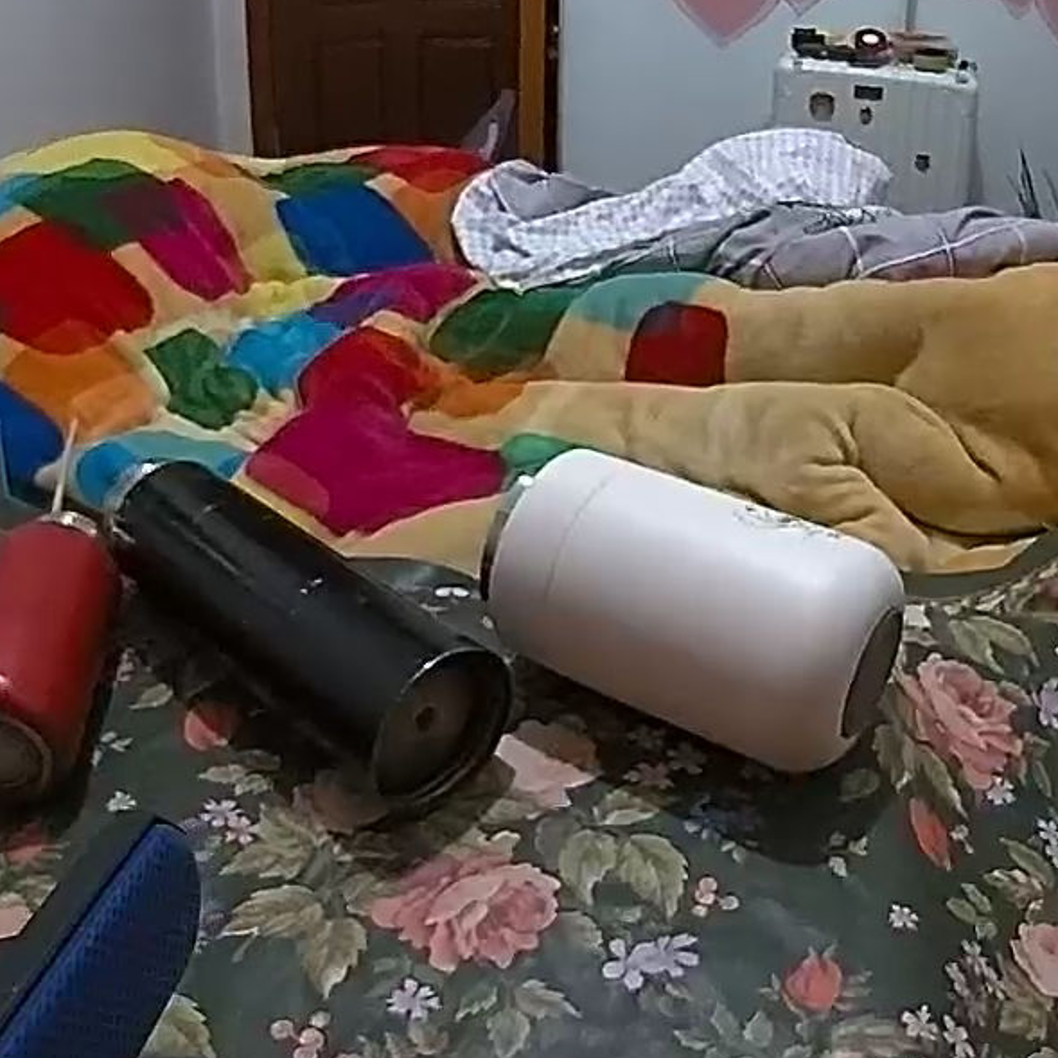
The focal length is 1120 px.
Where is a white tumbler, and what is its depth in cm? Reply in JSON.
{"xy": [742, 622], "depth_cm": 35.3}
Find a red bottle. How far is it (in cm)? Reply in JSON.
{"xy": [24, 672], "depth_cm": 34.4}
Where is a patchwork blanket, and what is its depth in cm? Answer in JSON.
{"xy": [284, 322], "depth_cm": 98.0}
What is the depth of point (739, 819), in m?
0.370
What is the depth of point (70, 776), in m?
0.373
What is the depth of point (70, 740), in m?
0.353
